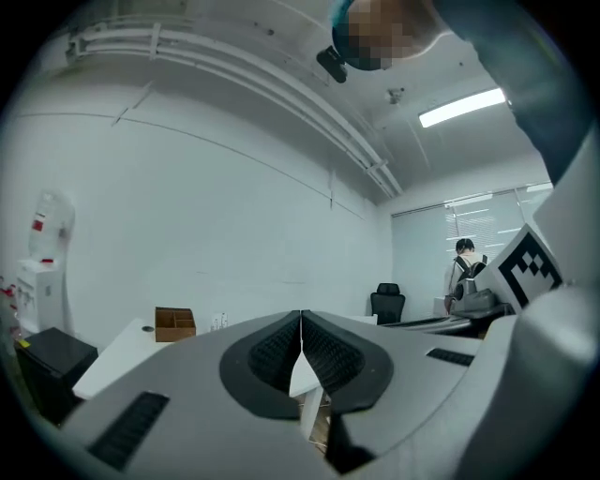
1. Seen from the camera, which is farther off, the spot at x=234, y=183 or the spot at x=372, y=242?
The spot at x=372, y=242 is the more distant one.
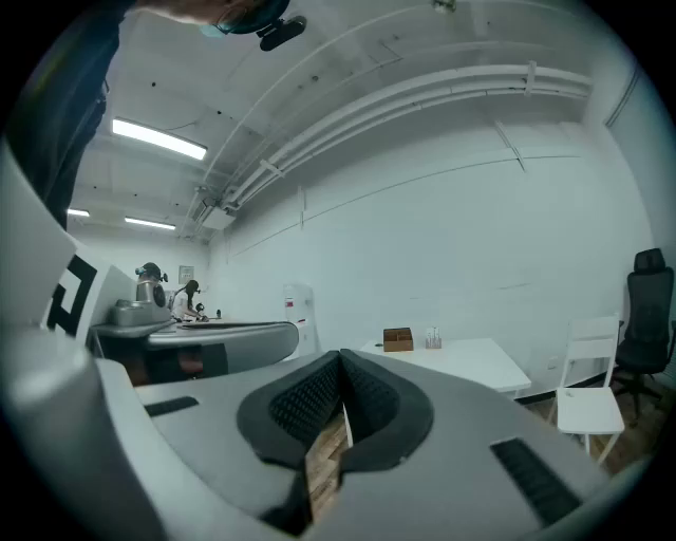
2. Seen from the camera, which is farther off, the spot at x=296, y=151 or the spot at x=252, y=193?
The spot at x=252, y=193 is the more distant one.
